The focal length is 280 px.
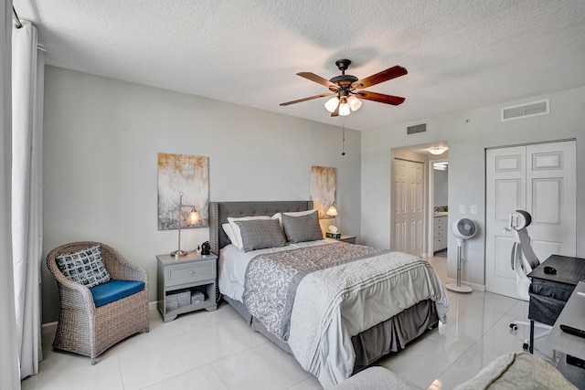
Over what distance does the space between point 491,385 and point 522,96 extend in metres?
4.15

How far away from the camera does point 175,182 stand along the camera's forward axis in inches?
137

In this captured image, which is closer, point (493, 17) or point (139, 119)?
point (493, 17)

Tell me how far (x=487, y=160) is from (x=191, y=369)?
447cm

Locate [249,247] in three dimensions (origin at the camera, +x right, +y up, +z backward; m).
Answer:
(-0.52, -0.62, -3.32)

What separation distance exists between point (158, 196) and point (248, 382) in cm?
229

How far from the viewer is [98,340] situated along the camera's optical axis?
2.34 metres

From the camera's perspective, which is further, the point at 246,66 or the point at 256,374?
the point at 246,66

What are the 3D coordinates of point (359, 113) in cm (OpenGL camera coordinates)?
(106, 129, -441)

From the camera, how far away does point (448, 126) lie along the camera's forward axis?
4371 millimetres

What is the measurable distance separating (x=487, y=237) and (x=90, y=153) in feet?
17.0

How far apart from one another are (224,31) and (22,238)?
215 cm

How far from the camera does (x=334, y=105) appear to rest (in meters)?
2.64

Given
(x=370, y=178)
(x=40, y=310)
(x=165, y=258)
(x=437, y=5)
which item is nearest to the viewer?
(x=437, y=5)

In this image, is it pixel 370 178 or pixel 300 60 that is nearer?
pixel 300 60

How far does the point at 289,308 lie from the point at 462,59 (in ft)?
9.04

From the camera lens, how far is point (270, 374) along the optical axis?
7.13 ft

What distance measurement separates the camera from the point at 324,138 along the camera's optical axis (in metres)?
4.99

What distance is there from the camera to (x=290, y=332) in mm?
2244

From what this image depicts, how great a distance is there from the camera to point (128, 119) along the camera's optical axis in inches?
126

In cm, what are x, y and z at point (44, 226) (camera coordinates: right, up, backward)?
(-245, -32, -276)

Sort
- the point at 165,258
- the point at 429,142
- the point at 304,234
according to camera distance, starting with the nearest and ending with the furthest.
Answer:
the point at 165,258 < the point at 304,234 < the point at 429,142

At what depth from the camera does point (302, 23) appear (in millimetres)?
2084
